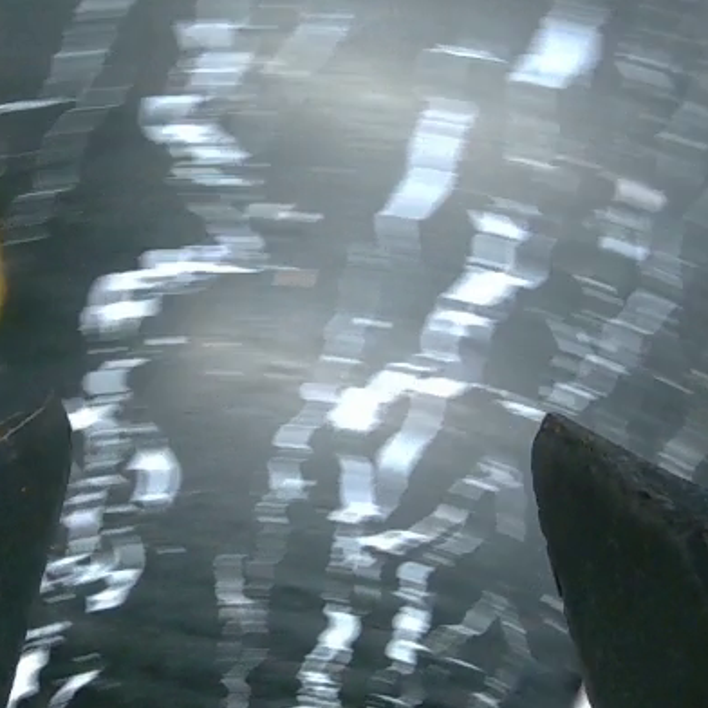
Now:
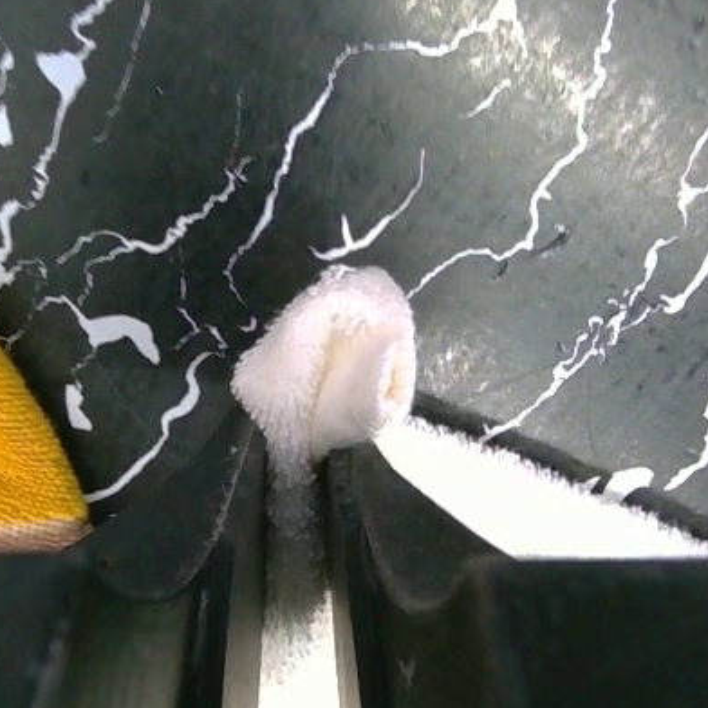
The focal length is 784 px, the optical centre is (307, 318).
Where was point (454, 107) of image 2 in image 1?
out of view
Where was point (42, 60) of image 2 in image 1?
out of view
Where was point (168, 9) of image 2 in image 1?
out of view
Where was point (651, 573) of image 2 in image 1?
on the gripper
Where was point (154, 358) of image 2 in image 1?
out of view
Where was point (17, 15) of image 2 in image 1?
out of view
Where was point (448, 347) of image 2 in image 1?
out of view
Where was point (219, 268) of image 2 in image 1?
out of view
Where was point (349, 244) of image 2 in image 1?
out of view
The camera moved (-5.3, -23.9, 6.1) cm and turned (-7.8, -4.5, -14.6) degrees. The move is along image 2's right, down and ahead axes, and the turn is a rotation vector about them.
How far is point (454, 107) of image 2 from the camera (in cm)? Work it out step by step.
In image 1: out of view, so can't triangulate
Depth ≈ 13.5 cm
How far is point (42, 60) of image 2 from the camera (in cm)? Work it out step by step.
In image 1: out of view, so can't triangulate
Depth ≈ 13.2 cm
